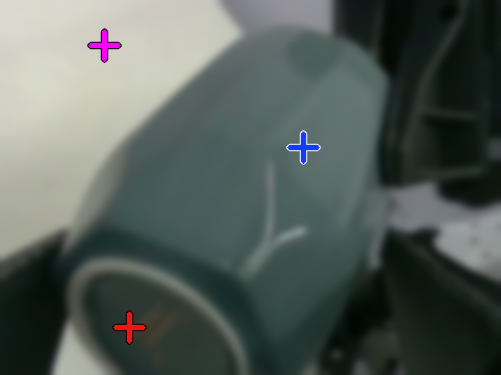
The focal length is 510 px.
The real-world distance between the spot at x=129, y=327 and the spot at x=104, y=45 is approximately twenty inches.
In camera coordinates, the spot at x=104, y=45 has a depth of twenty-two inches.
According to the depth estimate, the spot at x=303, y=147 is five inches from the camera.
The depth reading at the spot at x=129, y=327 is five inches.
